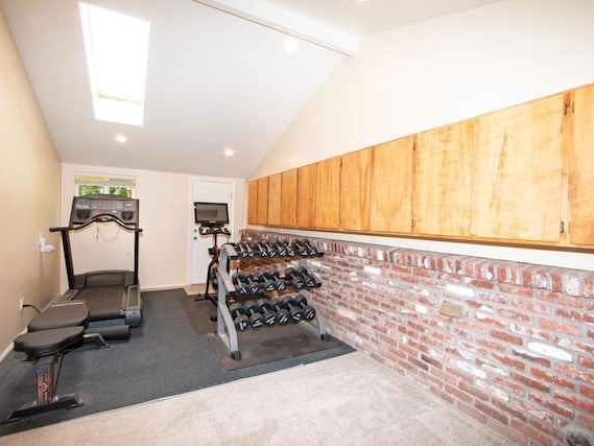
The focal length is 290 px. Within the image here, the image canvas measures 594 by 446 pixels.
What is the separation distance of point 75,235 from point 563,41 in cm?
684

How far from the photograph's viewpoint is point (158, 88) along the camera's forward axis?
3.78m

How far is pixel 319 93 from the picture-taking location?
3980 millimetres

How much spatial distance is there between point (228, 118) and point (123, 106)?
155 centimetres

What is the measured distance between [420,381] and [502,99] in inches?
89.8

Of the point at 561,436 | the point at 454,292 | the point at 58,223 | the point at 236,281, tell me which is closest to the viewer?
the point at 561,436

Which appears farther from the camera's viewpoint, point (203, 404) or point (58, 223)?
point (58, 223)

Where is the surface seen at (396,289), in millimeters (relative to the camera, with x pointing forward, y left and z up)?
(2702, -933, -625)

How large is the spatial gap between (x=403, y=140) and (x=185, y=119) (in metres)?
3.32

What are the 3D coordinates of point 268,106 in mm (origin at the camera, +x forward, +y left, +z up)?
(4304, 403, 1713)

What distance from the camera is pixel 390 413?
2.14 meters

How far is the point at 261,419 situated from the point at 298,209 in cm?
250

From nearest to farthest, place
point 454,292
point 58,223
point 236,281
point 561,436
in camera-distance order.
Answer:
point 561,436 → point 454,292 → point 236,281 → point 58,223

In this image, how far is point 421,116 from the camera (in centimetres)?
254

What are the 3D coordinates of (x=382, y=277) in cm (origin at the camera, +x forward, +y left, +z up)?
(285, -85, -53)

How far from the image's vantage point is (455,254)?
2314mm

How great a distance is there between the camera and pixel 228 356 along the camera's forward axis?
120 inches

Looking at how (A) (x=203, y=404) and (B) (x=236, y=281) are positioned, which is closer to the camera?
(A) (x=203, y=404)

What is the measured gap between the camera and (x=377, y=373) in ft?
8.82

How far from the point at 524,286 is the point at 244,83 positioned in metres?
3.66

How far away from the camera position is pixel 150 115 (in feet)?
14.0

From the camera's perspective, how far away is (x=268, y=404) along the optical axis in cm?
225

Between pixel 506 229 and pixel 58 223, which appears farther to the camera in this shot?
pixel 58 223
